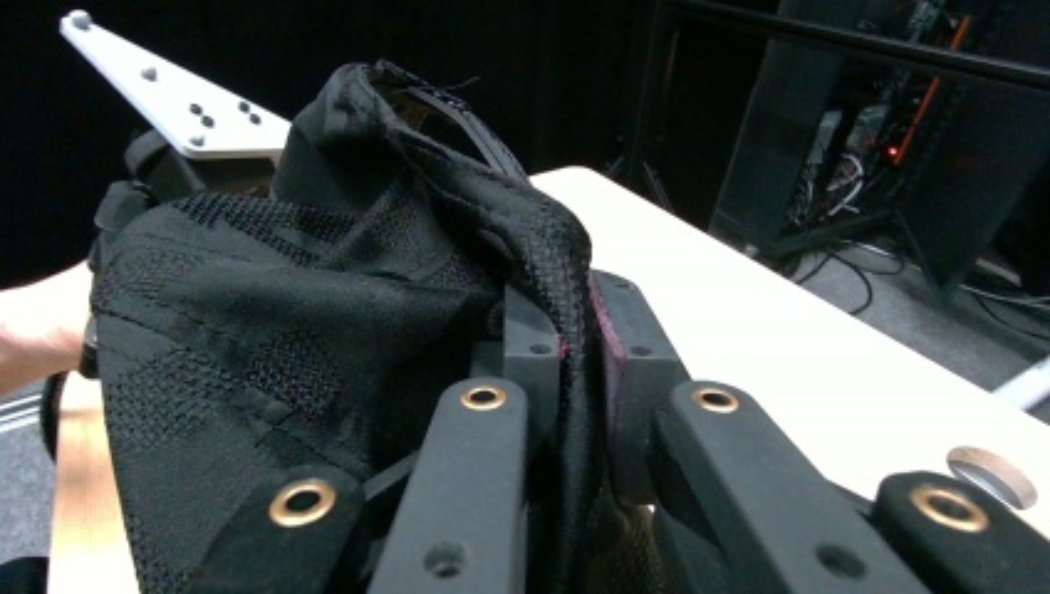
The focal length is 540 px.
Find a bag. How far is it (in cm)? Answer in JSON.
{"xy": [295, 305], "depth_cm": 9.5}
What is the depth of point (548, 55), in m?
1.127
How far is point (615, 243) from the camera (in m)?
0.570
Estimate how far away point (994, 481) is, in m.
0.339
